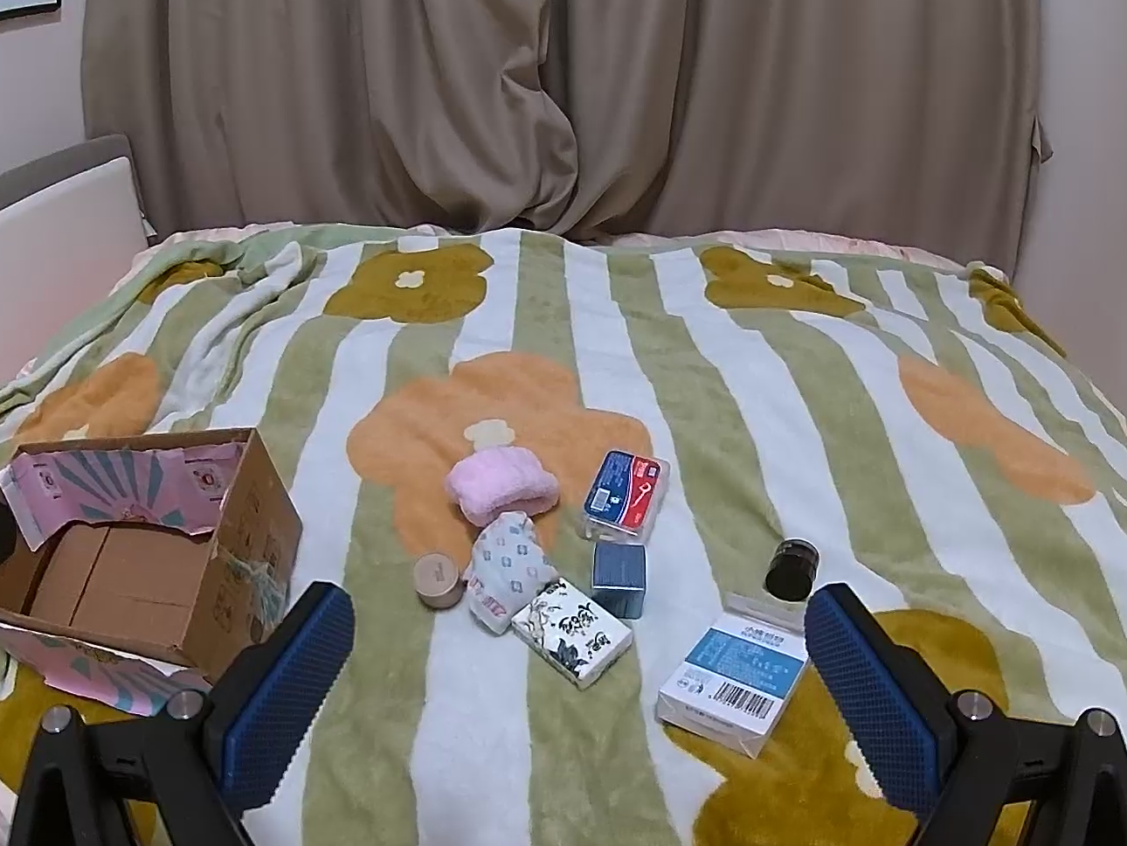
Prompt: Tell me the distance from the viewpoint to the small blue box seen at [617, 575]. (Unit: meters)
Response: Around 0.336 meters.

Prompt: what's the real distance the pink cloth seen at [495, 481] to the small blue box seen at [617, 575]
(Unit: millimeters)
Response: Close to 108 millimeters.

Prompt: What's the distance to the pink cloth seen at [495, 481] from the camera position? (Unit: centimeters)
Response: Close to 37.4 centimeters.

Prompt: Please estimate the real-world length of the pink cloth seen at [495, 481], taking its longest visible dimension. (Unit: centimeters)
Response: close to 7.5 centimeters

